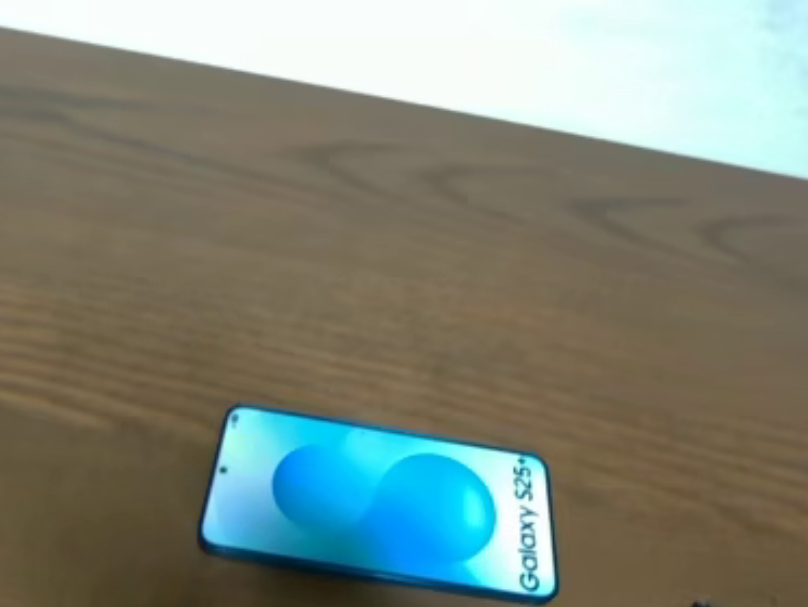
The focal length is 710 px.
The phone located at x=341, y=497 — real length?
A: 0.155 m
B: 0.096 m
Answer:
A
